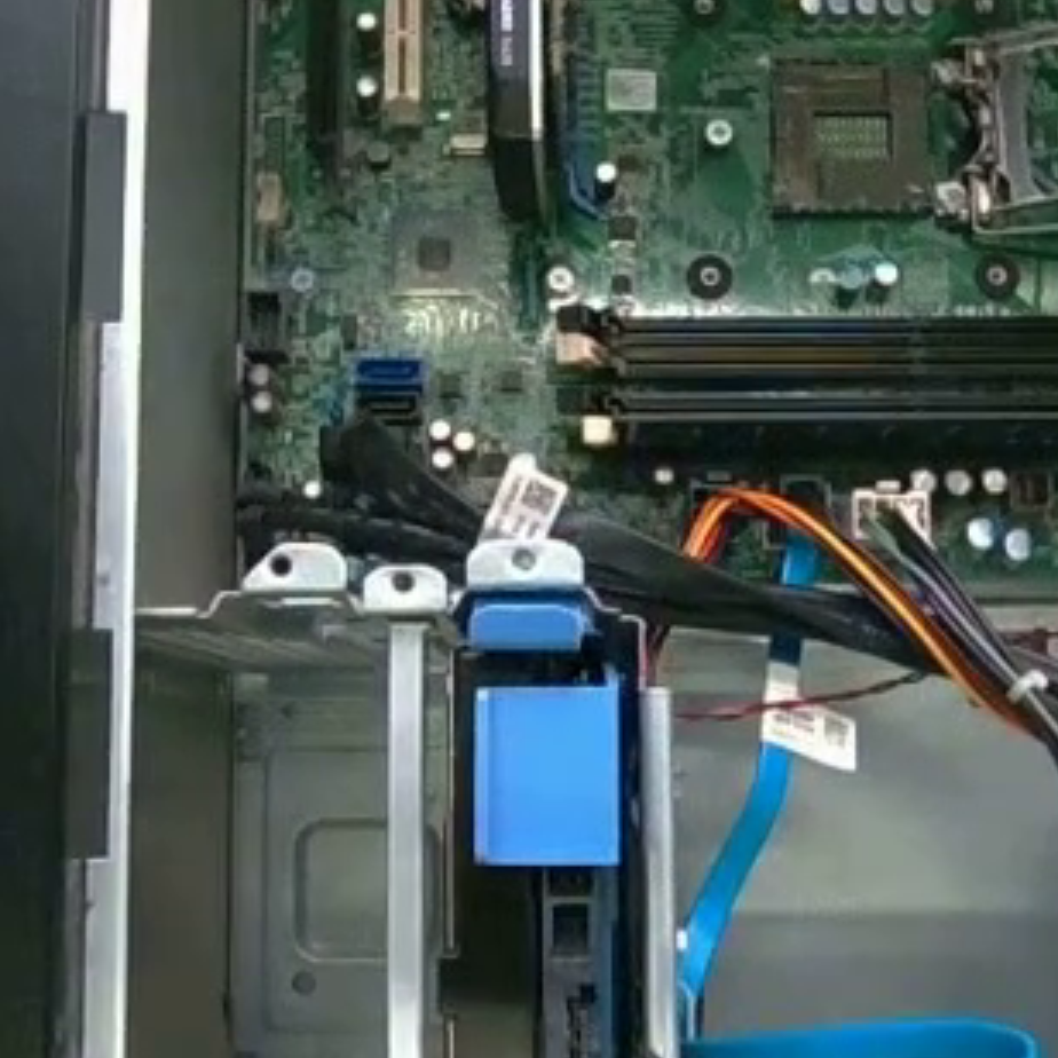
Question: Pick the motherboard @ (x=620, y=163) as your reference: is the square metal-capped processor chip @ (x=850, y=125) to the left or to the right in the frame?
Answer: right

Question: From what you can see, is the square metal-capped processor chip too wide to fit between fingers opened to 100 millimeters?
Answer: no

